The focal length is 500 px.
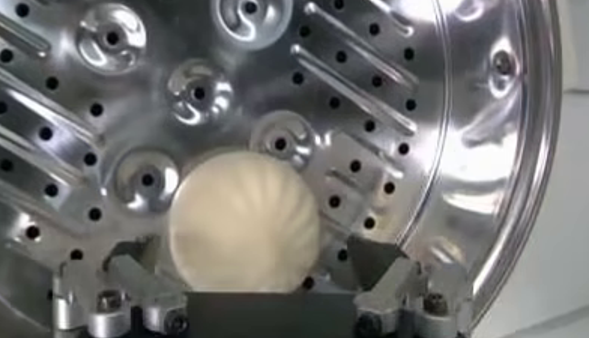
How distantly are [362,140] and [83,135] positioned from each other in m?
0.151

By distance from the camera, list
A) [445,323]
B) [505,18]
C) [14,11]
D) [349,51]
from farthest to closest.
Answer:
[349,51], [505,18], [14,11], [445,323]

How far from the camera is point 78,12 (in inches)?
8.93

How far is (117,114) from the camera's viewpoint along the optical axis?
0.241 meters

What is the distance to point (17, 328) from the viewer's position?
0.227 meters

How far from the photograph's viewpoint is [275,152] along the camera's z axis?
27.0 cm

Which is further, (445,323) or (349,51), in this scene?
(349,51)

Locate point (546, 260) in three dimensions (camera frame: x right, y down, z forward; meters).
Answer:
(0.247, 0.089, 0.535)

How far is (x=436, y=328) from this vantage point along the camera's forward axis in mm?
159

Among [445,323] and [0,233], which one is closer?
[445,323]

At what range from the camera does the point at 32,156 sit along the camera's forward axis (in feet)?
0.760

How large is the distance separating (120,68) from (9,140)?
65 millimetres

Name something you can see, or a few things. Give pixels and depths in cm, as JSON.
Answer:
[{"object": "baozi", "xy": [242, 227], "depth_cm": 24.4}, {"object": "tray", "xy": [197, 92], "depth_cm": 25.2}]

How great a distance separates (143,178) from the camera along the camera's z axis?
0.249 meters

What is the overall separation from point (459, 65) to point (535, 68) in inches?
1.96

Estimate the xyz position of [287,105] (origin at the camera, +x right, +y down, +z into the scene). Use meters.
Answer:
(-0.004, -0.034, 0.269)

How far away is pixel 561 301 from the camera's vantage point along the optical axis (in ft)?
1.787

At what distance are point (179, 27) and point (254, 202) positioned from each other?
0.313ft
